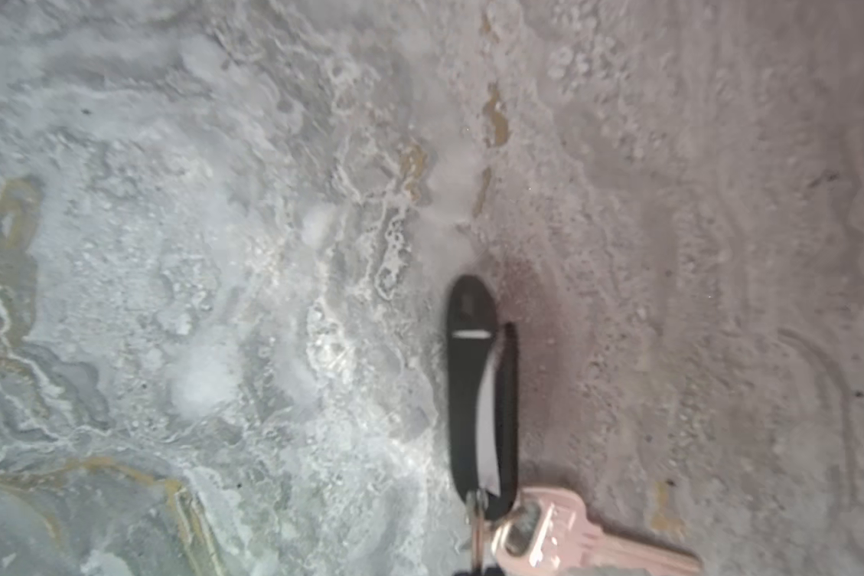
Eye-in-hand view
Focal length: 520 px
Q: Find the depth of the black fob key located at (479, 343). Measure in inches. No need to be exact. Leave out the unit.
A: 5
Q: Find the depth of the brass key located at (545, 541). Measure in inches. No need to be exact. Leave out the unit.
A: 5
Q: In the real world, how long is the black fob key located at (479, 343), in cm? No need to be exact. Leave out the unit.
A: 6
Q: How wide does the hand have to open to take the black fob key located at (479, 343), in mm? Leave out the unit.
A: 16
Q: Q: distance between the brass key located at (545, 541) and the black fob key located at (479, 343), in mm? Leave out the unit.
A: 53
